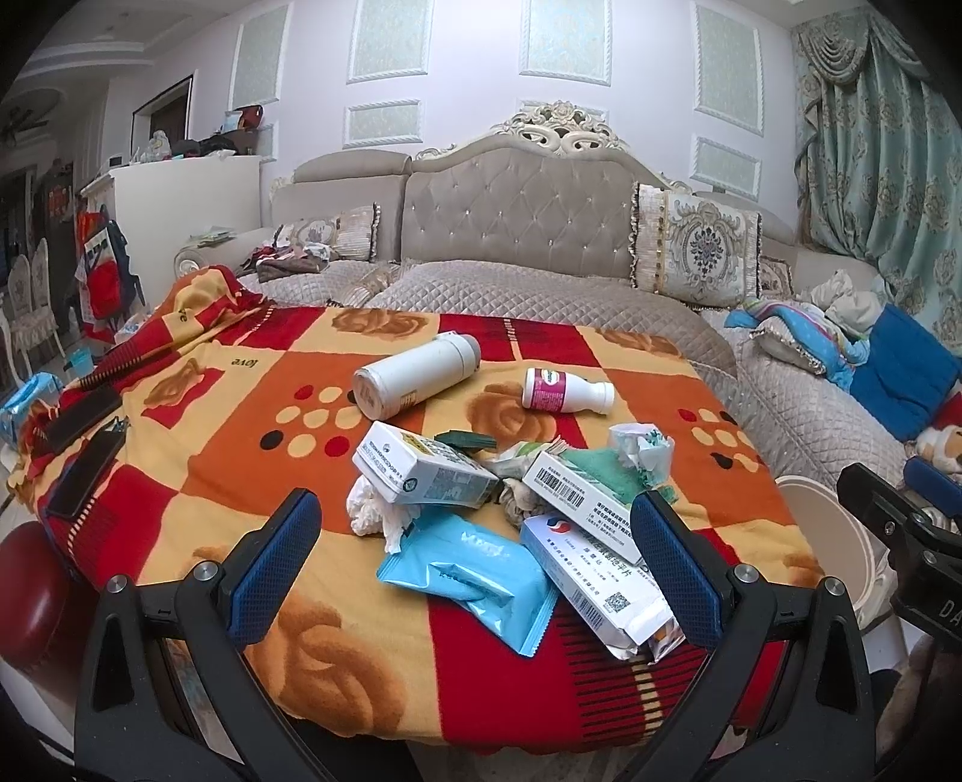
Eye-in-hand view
far object the white flask @ (392, 384) vs the white carton @ (409, 468): the white flask
the white flask @ (392, 384) width estimate: 6 centimeters
estimated width of the pink-labelled bottle @ (549, 389): 5 centimeters
range the blue wipes pack @ (452, 557) to the pink-labelled bottle @ (549, 389): 24 centimeters
the pink-labelled bottle @ (549, 389) distance from lens: 42 centimeters
